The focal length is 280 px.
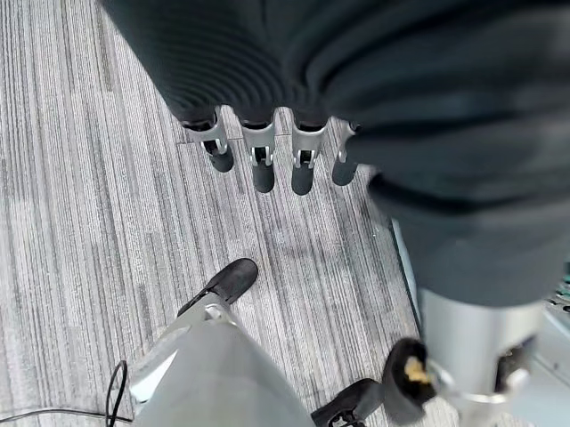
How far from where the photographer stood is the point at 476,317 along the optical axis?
0.096 meters

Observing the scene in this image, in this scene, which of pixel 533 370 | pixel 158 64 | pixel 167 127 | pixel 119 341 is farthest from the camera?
pixel 167 127

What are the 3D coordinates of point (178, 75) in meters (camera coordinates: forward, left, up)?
(0.065, 0.026, 0.036)

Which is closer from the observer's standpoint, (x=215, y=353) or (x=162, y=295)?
(x=215, y=353)

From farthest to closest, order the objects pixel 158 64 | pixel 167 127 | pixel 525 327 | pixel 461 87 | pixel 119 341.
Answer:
pixel 167 127 → pixel 119 341 → pixel 525 327 → pixel 158 64 → pixel 461 87

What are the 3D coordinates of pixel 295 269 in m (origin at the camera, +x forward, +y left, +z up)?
(0.583, -0.006, -0.085)

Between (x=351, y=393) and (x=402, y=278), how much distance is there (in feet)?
0.881

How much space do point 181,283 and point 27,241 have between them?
0.259 meters

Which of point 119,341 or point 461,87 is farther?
point 119,341

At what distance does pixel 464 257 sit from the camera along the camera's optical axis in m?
0.080

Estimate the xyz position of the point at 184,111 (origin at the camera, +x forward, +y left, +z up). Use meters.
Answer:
(0.083, 0.032, 0.035)

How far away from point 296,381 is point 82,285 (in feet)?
1.396

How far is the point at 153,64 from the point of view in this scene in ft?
0.205

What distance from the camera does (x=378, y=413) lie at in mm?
583

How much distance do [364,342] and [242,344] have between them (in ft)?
1.638

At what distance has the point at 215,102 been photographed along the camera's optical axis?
0.076 m

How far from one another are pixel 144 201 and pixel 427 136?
56.5 centimetres

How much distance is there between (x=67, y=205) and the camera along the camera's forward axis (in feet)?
1.612

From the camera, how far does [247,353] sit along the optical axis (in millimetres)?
160

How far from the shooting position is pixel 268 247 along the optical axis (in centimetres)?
57.6

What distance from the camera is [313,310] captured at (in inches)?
22.80

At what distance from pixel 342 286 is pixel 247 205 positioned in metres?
0.269

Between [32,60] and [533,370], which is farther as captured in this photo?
[32,60]
